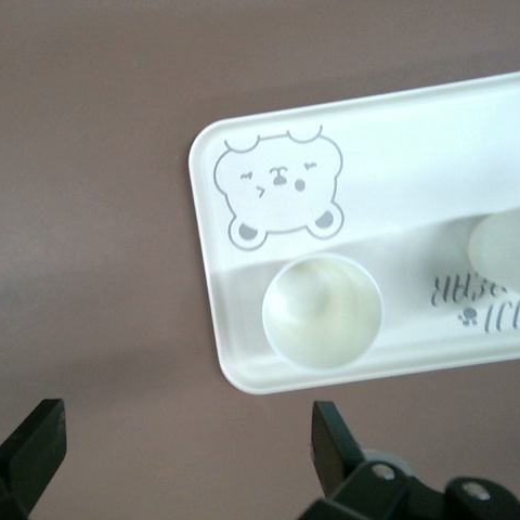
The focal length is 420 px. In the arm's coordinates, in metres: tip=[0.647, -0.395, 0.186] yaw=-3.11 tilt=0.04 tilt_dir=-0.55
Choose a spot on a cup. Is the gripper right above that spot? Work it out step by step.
Cup: at (323, 300)
Where the gripper would land: (209, 324)
Error right in the image ~ 0.094 m
Error up in the image ~ 0.019 m
Image right, in the arm's axes = (cos(yaw), sin(yaw)) = (cos(-3.11), sin(-3.11)) = (-1.000, -0.032)
Image up, in the arm's axes = (-sin(yaw), cos(yaw)) = (0.032, -1.000)
Move = error right * image right + error up * image up = 0.094 * (-1.000, -0.032) + 0.019 * (0.032, -1.000) = (-0.093, -0.022) m
New position = tip + move = (0.647, -0.395) + (-0.093, -0.022) = (0.554, -0.417) m
Length of the move = sqrt((-0.093)**2 + (-0.022)**2) = 0.096 m
Lined up (within 0.02 m)? 0.096 >= 0.02, so no
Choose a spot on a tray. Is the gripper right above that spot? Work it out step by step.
Tray: at (386, 179)
Where the gripper would land: (209, 324)
Error right in the image ~ 0.143 m
Error up in the image ~ 0.117 m
Image right, in the arm's axes = (cos(yaw), sin(yaw)) = (cos(-3.11), sin(-3.11)) = (-1.000, -0.032)
Image up, in the arm's axes = (-sin(yaw), cos(yaw)) = (0.032, -1.000)
Move = error right * image right + error up * image up = 0.143 * (-1.000, -0.032) + 0.117 * (0.032, -1.000) = (-0.139, -0.122) m
New position = tip + move = (0.647, -0.395) + (-0.139, -0.122) = (0.508, -0.517) m
Length of the move = sqrt((-0.139)**2 + (-0.122)**2) = 0.185 m
Lined up (within 0.02 m)? 0.185 >= 0.02, so no
